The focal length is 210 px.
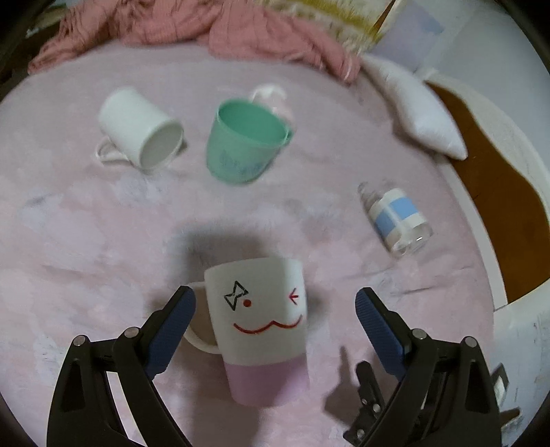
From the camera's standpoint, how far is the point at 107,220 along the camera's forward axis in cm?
17.3

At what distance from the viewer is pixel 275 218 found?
0.261 m

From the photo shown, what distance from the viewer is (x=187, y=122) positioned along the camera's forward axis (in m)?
0.297

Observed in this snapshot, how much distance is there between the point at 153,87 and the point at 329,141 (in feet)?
1.349

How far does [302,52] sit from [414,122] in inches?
21.86

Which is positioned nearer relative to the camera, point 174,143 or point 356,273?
point 174,143

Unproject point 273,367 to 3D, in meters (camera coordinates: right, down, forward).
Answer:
(-0.001, 0.089, 0.116)

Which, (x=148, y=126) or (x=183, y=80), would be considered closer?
(x=148, y=126)

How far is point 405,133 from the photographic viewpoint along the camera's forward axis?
26.68 inches

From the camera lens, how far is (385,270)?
0.279 metres

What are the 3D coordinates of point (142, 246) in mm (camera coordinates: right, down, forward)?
(-131, 17, 180)

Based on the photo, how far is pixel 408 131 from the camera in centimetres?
59.9

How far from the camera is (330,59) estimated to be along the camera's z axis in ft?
2.363

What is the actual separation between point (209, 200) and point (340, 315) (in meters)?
0.201

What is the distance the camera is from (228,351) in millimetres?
123

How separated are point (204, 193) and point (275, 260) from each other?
149 millimetres

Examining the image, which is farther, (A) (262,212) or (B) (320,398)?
(A) (262,212)

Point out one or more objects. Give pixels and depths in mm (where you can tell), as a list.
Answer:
- blue band (395, 220)
- white mug (141, 138): 178 mm
- green cup (245, 143): 206 mm
